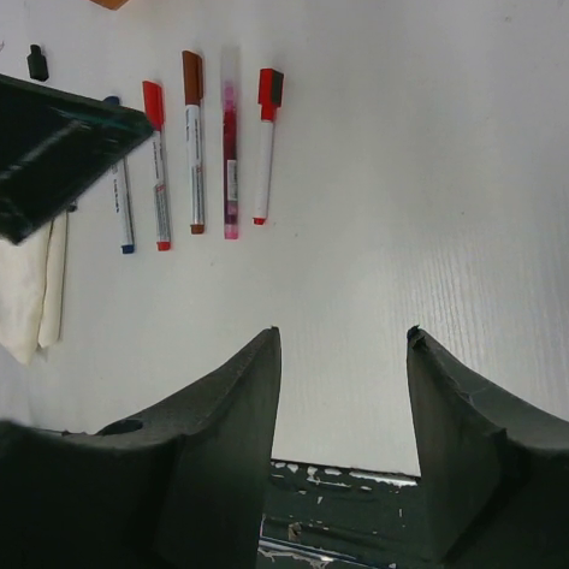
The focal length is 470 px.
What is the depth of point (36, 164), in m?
0.192
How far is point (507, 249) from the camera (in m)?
0.254
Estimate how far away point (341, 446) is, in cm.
31.8
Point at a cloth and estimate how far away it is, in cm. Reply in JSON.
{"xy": [13, 283], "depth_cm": 50.4}
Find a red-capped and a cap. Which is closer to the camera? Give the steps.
Red-capped: at (272, 81), depth ≈ 31.4 cm
Cap: at (193, 60), depth ≈ 35.6 cm
Depths: 31.4 < 35.6
Answer: red-capped
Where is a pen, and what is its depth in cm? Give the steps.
Position in the image: (152, 90)
Opposite edges: (152, 82), (167, 249)
Size in pixels = √((167 - 152)² + (249 - 82)²) = 168 px
True size ≈ 13.7 cm
Depth = focal length × true size / size in pixels = 470 × 13.7 / 168 = 38.3 cm
